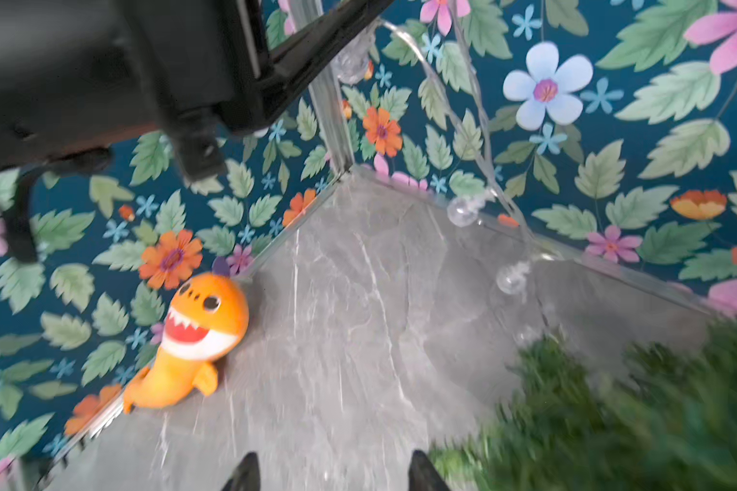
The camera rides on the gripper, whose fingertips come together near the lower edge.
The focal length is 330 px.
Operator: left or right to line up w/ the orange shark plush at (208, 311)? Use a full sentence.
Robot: From the hand's current position, the orange shark plush at (208, 311) is to the left.
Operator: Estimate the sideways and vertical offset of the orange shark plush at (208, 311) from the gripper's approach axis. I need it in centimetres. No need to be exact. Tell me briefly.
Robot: You'd move 16 centimetres to the left and 14 centimetres down.
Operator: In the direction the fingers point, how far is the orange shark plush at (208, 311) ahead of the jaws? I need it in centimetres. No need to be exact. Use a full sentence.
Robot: The forward distance from the fingertips along the gripper's pointing direction to the orange shark plush at (208, 311) is 31 centimetres.
